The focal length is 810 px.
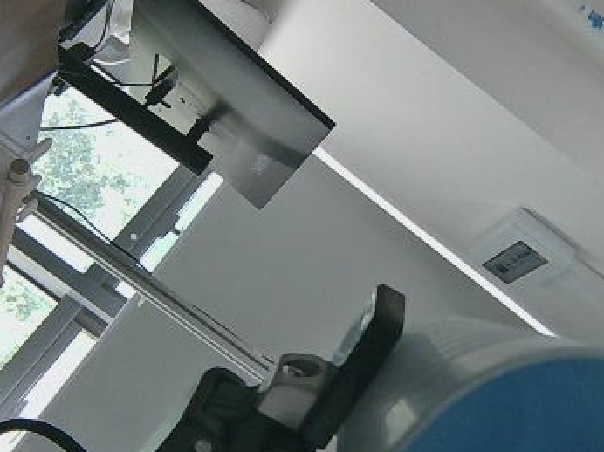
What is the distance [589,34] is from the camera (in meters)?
2.427

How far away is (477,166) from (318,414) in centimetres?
241.0

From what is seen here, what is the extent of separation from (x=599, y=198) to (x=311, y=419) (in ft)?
7.622

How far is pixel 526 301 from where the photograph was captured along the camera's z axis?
293.7 cm

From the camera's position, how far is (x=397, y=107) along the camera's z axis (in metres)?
2.619

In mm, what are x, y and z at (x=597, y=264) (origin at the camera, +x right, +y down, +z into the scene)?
(977, 127, 2662)

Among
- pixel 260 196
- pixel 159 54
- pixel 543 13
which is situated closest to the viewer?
pixel 159 54

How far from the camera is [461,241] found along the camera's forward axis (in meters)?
2.964

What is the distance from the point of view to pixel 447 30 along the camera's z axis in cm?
238.8

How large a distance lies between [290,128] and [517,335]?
0.862m

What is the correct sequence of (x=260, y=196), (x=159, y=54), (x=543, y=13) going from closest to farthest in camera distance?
1. (x=159, y=54)
2. (x=260, y=196)
3. (x=543, y=13)

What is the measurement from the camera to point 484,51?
7.891 ft

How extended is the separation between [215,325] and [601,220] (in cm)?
156.7

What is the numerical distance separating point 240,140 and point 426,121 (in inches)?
57.62

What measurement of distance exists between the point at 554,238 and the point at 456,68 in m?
0.685

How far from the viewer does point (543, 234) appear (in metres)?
2.635

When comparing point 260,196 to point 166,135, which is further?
point 260,196

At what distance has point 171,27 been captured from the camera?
108.1 centimetres

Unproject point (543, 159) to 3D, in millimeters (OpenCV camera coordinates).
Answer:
(733, -201, 2444)

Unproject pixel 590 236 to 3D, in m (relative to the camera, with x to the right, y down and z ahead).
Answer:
(0.924, 0.033, 2.579)

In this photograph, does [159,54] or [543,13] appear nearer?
[159,54]

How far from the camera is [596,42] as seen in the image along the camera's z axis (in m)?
2.440
